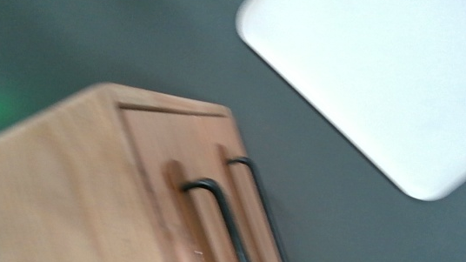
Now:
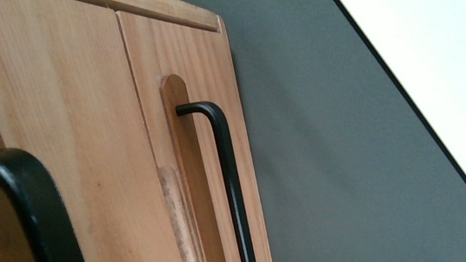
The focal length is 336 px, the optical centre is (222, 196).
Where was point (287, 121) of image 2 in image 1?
[277, 166]
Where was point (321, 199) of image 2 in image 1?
[307, 213]
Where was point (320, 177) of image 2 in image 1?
[304, 198]
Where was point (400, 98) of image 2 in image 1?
[342, 143]
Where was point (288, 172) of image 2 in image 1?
[283, 199]
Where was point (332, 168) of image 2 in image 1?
[311, 191]
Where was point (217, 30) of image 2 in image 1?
[226, 117]
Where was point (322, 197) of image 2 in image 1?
[308, 211]
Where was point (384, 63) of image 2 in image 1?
[329, 125]
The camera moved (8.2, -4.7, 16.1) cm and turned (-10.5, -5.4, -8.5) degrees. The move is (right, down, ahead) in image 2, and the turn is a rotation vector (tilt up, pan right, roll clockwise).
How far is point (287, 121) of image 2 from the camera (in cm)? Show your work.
Match in image 1: (277, 166)
Lens distortion: small
Without the rotation = (277, 166) rotated by (10.5, 5.4, 8.5) degrees = (321, 113)
Disparity in x = 321 - 287 = 34 px
Pixels from centre = 321 - 222 = 99 px
Depth = (focal length * move right - pixels from centre * move ahead) / disparity = (336 * 8.2 - 99 * 16.1) / 34 = (2755.2 - 1593.9) / 34 = 1161.3 / 34 = 34.2 cm
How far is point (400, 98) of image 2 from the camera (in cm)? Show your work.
Match in image 1: (342, 143)
Lens distortion: small
Without the rotation = (342, 143) rotated by (10.5, 5.4, 8.5) degrees = (397, 97)
Disparity in x = 397 - 400 = -3 px, too small to triangulate
Depth by eye: about 29.1 cm
